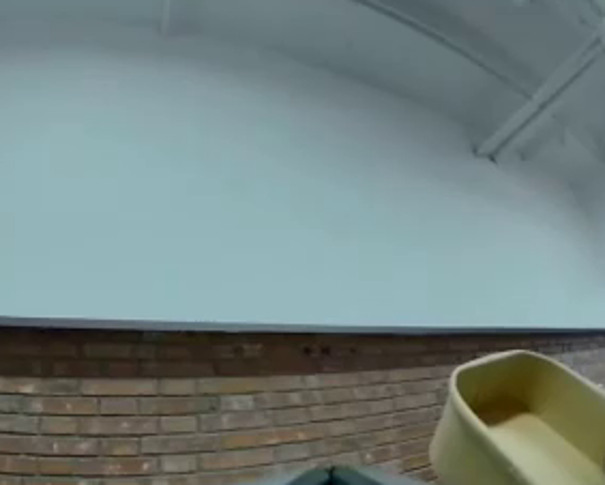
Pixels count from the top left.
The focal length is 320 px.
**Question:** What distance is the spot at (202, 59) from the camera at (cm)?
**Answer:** Its depth is about 156.4 centimeters.

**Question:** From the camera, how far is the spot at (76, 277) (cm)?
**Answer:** Around 83.5 centimeters.

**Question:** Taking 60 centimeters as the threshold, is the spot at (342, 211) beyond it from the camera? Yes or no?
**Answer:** Yes

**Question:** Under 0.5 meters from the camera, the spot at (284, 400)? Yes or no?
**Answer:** No

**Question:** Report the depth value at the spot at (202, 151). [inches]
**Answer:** 48.6 inches or so.

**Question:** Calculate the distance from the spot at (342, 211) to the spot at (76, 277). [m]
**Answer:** 0.966 meters

